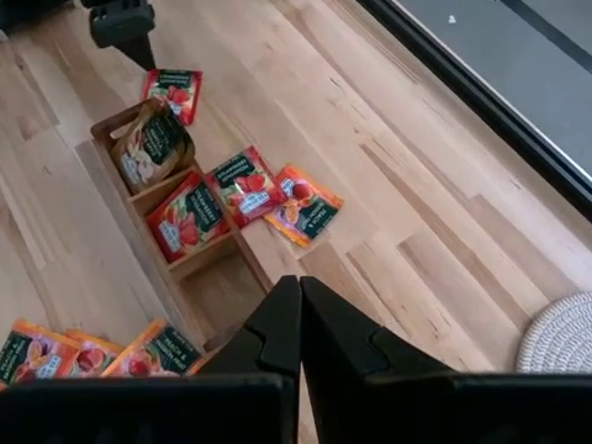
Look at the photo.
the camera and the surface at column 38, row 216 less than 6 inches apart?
nope
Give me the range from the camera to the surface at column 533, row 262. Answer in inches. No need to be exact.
Close to 16 inches.
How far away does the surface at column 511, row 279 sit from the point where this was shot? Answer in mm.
Roughly 406 millimeters from the viewpoint.
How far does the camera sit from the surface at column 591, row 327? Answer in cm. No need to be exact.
It's about 39 centimeters away.
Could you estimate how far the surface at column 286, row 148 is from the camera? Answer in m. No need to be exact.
It's 0.45 meters away.
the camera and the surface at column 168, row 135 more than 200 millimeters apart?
yep
